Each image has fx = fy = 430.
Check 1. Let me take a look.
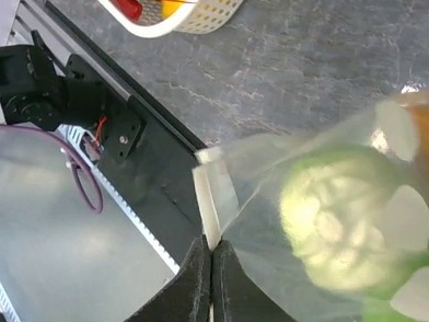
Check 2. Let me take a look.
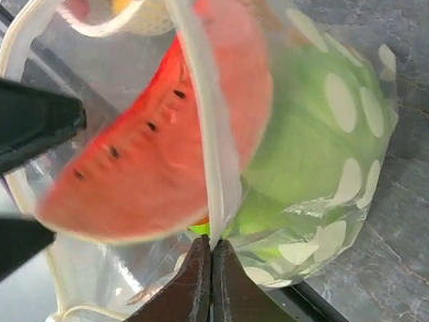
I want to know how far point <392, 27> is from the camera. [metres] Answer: 0.337m.
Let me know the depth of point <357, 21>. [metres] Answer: 0.354m.
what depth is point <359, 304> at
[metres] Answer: 0.334m.
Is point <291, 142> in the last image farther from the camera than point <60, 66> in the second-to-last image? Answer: No.
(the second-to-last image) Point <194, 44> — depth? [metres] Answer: 0.500m.
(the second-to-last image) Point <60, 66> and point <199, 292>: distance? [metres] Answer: 0.656m.
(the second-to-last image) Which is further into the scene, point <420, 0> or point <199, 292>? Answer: Point <420, 0>.
